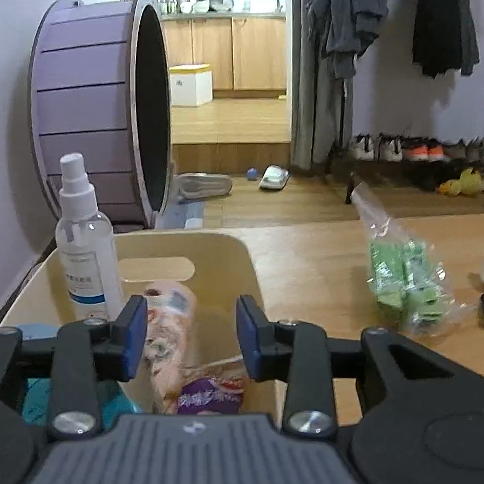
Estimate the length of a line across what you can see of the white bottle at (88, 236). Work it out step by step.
Real size ≈ 3.8 cm
Opposite edges: (56, 242), (113, 233)
Apparent size = √((113 − 56)² + (242 − 233)²) = 58 px
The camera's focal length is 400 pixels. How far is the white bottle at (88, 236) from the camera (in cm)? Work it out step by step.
Depth = focal length × real size / apparent size = 400 × 3.8 / 58 = 26.2 cm
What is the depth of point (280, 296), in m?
0.333
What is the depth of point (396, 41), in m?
1.787
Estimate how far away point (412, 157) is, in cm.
174.0
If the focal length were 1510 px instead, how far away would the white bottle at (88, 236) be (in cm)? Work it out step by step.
Depth = focal length × real size / apparent size = 1510 × 3.8 / 58 = 98.9 cm
